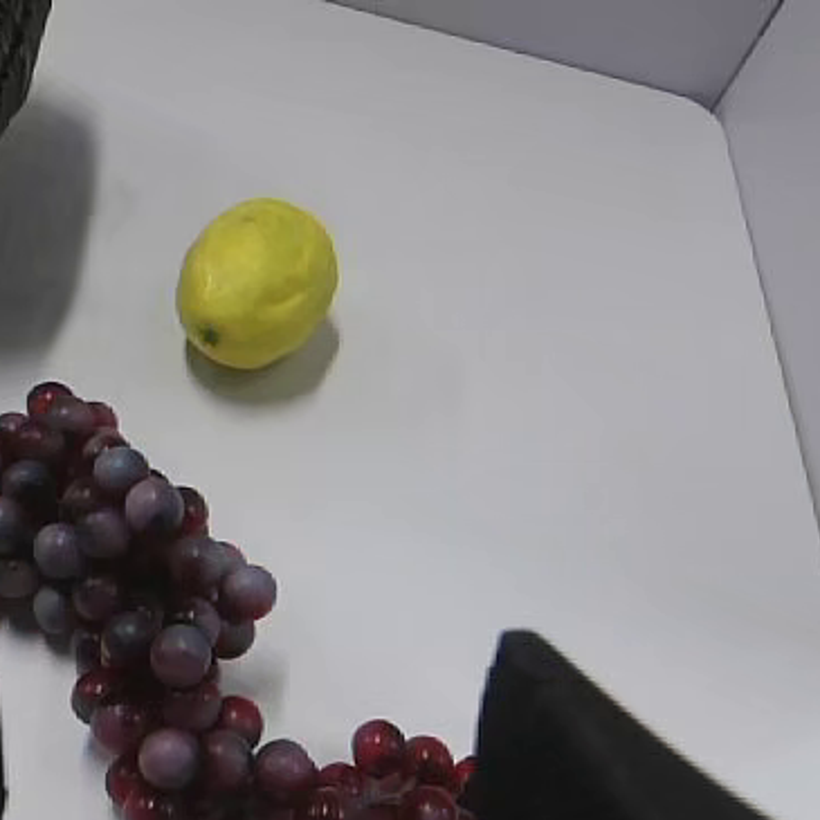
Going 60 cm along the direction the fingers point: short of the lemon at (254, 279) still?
Nope.

